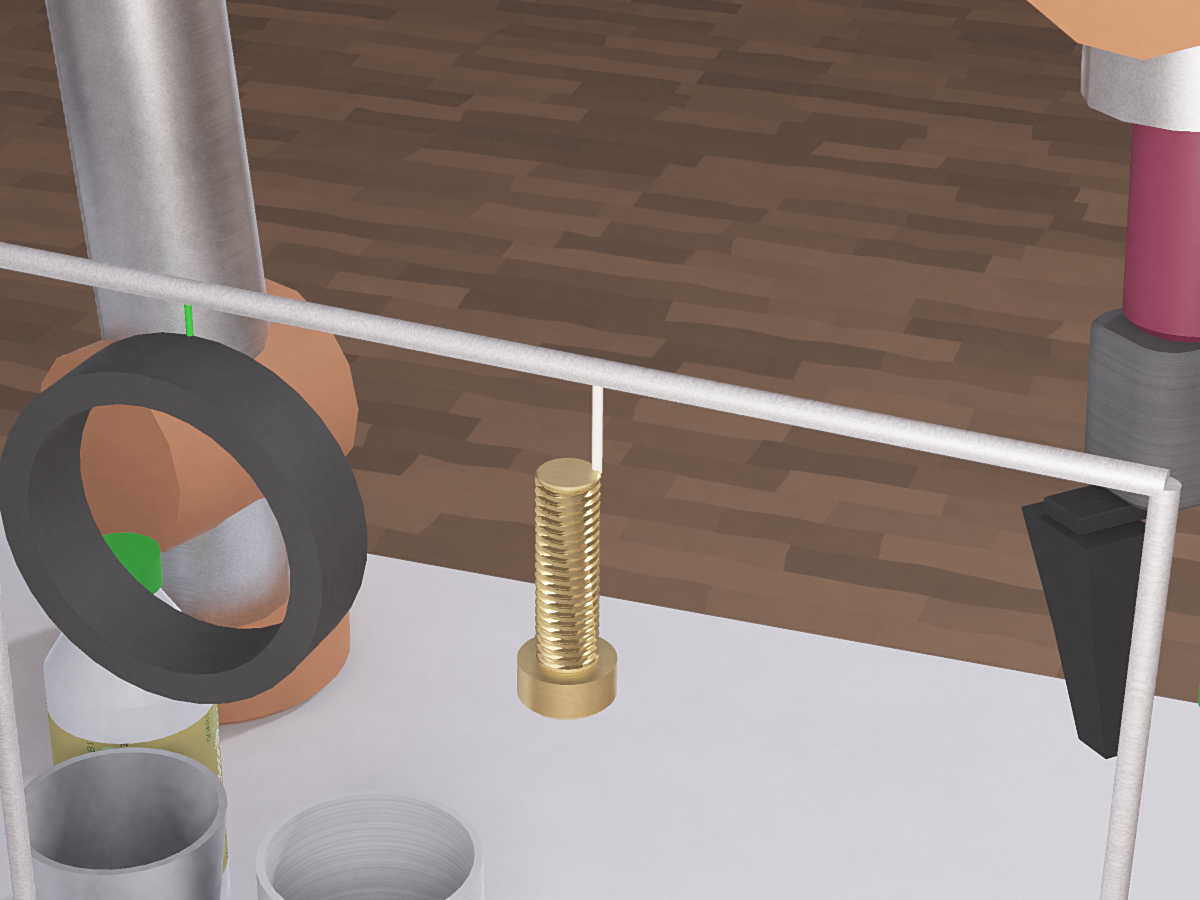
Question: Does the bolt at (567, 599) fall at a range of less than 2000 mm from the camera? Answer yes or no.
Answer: yes

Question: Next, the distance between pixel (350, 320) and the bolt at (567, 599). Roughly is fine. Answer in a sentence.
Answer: It's about 85 mm.

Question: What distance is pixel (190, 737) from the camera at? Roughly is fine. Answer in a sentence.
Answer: It's roughly 992 mm from the lens.

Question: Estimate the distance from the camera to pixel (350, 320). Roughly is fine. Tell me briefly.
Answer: Estimated at 638 mm.

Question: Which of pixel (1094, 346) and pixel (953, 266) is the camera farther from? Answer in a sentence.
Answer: The farther one is pixel (953, 266).

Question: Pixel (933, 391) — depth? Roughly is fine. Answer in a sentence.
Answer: That's 2817 mm.

